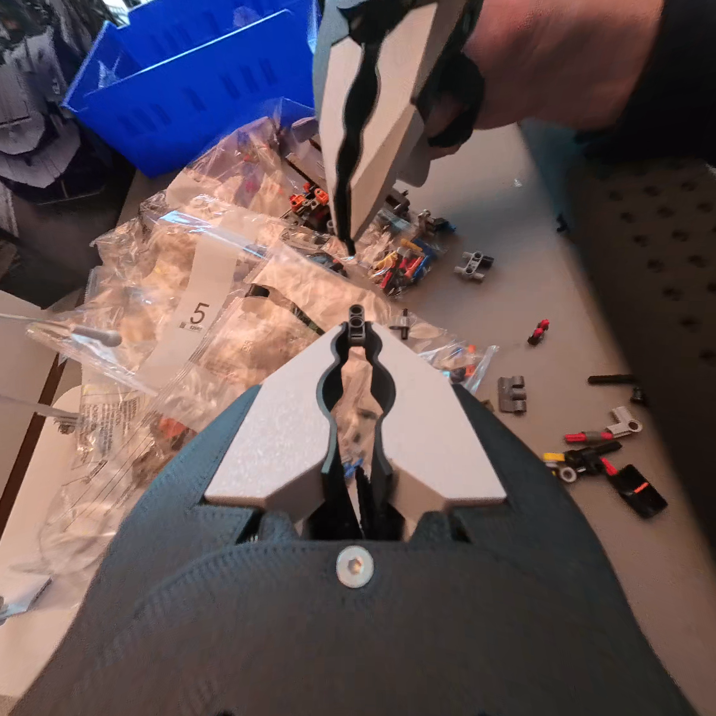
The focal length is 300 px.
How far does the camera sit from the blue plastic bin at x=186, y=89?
0.336 m.

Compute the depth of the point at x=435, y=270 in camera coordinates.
Roughly 0.259 m.

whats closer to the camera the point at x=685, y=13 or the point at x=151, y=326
It looks like the point at x=685, y=13 is nearer.

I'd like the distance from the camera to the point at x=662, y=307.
0.182 m.

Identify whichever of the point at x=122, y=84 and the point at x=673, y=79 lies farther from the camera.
It's the point at x=122, y=84.

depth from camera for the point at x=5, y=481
0.285 m, roughly.

